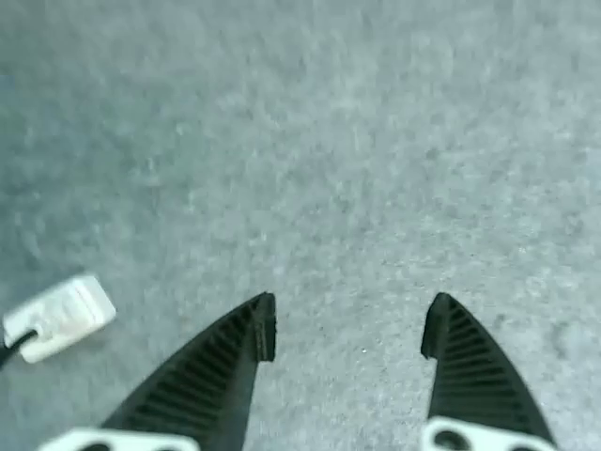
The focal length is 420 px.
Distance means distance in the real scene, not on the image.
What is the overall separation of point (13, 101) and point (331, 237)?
194mm

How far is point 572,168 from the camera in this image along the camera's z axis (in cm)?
25.5

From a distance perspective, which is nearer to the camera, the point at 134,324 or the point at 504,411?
the point at 504,411

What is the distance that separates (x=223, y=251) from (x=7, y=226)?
121 mm

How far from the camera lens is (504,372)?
90 millimetres

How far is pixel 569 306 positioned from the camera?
0.258 meters

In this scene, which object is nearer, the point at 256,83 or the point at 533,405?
the point at 533,405

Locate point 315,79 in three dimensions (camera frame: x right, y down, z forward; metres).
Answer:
(0.003, -0.085, 0.244)

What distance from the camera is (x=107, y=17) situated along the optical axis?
0.237 m

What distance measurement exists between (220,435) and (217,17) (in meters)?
0.228

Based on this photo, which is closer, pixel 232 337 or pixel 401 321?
pixel 232 337

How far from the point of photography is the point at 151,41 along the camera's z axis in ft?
0.782

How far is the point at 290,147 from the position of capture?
0.802ft

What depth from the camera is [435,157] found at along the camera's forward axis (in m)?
0.250

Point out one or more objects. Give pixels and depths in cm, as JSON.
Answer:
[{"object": "white socket", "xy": [58, 317], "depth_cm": 22.8}]

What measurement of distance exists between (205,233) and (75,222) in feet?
0.236

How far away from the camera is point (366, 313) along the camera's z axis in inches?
9.87

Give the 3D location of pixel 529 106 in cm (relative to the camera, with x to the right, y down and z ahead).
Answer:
(12.9, -7.1, 25.2)
